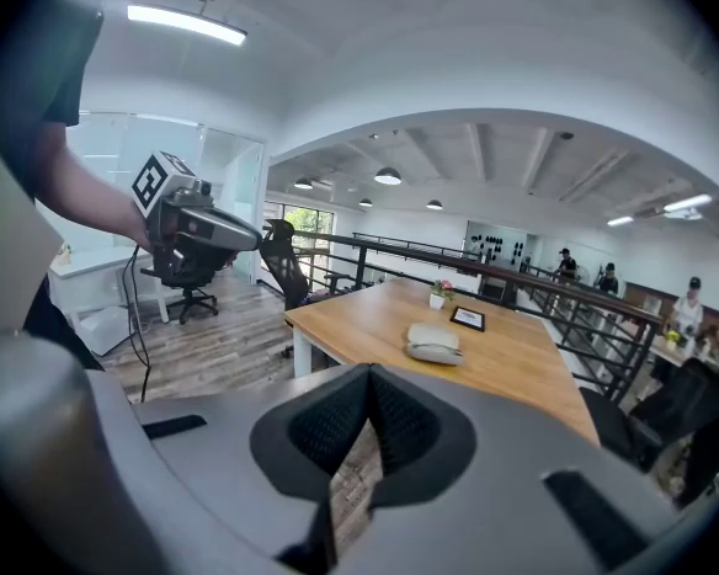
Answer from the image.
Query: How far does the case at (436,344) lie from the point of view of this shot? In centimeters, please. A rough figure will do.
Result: about 52 centimeters
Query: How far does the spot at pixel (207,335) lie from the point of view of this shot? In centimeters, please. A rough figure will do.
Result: about 155 centimeters
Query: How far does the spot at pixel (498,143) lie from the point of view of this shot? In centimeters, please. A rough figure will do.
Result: about 278 centimeters
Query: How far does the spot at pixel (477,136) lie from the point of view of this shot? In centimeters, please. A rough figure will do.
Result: about 270 centimeters
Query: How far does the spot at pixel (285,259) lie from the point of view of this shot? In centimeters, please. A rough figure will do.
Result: about 140 centimeters
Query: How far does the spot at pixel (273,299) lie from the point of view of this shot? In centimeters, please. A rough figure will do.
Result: about 264 centimeters
